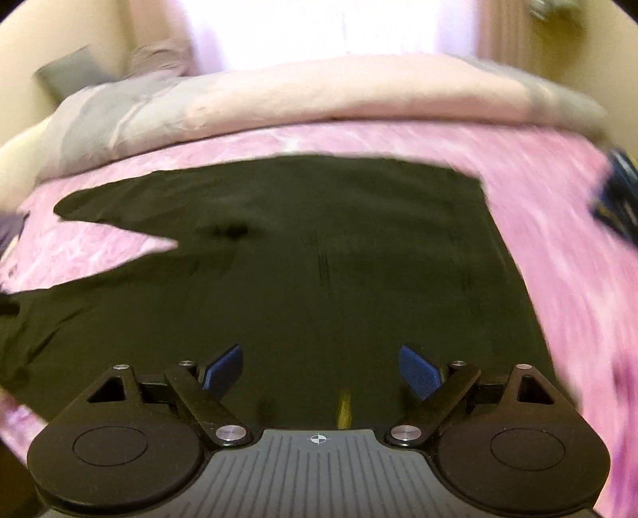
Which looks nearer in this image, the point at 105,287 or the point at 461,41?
the point at 105,287

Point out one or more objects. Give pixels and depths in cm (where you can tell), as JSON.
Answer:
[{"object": "rolled pink-and-grey duvet", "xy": [319, 96], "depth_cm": 58.2}, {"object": "dark blue patterned garment", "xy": [616, 195]}, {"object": "small yellowish label", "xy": [344, 407], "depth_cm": 17.8}]

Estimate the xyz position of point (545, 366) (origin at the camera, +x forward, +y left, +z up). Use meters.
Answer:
(0.180, -0.180, -0.072)

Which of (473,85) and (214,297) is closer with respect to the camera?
(214,297)

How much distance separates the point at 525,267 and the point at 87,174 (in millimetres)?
1082

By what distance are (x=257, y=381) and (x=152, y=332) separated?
118 millimetres

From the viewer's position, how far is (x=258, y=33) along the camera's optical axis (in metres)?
1.308

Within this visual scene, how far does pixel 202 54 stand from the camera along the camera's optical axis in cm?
138.8

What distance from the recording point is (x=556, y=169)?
0.416 m

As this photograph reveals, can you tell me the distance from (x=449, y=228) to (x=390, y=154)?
0.243m

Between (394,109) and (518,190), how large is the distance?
0.340 meters

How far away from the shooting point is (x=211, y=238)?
1.015ft

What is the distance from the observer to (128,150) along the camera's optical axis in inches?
25.97

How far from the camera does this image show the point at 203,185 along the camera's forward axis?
0.448m

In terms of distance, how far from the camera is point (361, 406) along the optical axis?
0.582 feet

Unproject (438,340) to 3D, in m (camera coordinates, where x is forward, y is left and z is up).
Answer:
(0.205, -0.088, -0.048)

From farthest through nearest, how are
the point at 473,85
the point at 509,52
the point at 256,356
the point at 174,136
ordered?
the point at 509,52 > the point at 174,136 > the point at 473,85 > the point at 256,356

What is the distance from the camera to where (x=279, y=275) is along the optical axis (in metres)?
0.263
